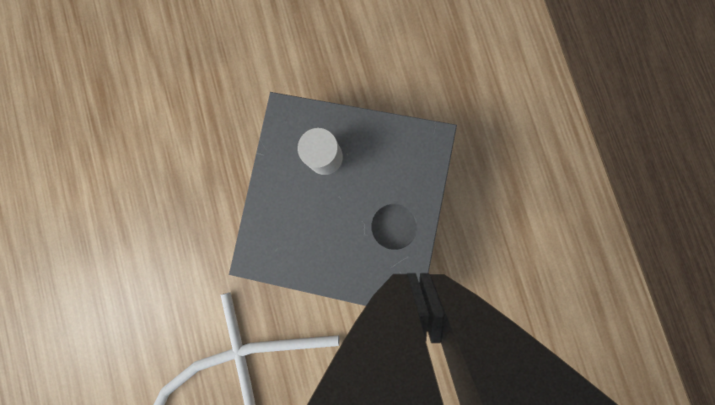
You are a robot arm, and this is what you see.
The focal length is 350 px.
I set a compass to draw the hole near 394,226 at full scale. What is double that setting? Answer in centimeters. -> 2
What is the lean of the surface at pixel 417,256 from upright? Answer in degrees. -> 90
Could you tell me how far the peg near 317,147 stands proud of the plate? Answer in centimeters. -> 2
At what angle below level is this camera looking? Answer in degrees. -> 84
